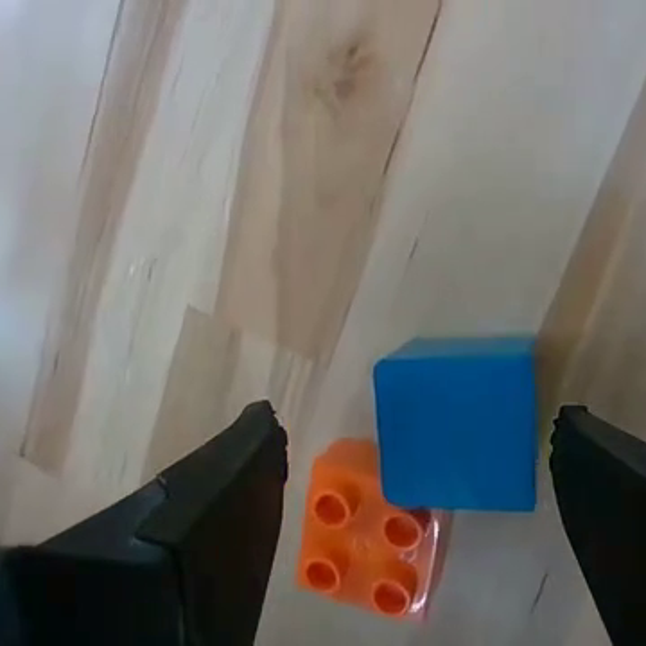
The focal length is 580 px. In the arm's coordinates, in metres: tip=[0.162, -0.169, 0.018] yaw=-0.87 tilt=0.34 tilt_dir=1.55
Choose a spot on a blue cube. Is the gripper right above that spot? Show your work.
Blue cube: pixel (454, 422)
Going straight down, the gripper lands at: (424, 423)
Offset right in the image ≈ 0.006 m
Offset up in the image ≈ 0.000 m
Image right, in the arm's axes = (cos(yaw), sin(yaw)) = (cos(-0.87), sin(-0.87)) = (0.645, -0.764)
Image up, in the arm's axes = (-sin(yaw), cos(yaw)) = (0.764, 0.645)
Move = offset right * image right + offset up * image up = 0.006 * (0.645, -0.764) + 0.000 * (0.764, 0.645) = (0.004, -0.005) m
Target = tip + move = (0.162, -0.169) + (0.004, -0.005) = (0.166, -0.174) m
Distance to move = sqrt(0.004^2 + (-0.005)^2) = 0.006 m
Lined up (within 0.02 m)? 0.006 < 0.02, so yes
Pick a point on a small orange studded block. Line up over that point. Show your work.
Small orange studded block: pixel (368, 546)
Going straight down, the gripper lands at: (424, 423)
Offset right in the image ≈ -0.014 m
Offset up in the image ≈ -0.032 m
Image right, in the arm's axes = (cos(yaw), sin(yaw)) = (cos(-0.87), sin(-0.87)) = (0.645, -0.764)
Image up, in the arm's axes = (-sin(yaw), cos(yaw)) = (0.764, 0.645)
Move = offset right * image right + offset up * image up = -0.014 * (0.645, -0.764) + (-0.032) * (0.764, 0.645) = (-0.033, -0.010) m
Target = tip + move = (0.162, -0.169) + (-0.033, -0.010) = (0.129, -0.179) m
Distance to move = sqrt((-0.033)^2 + (-0.010)^2) = 0.034 m
Lined up to begin with (within 0.02 m)? 0.034 >= 0.02, so no
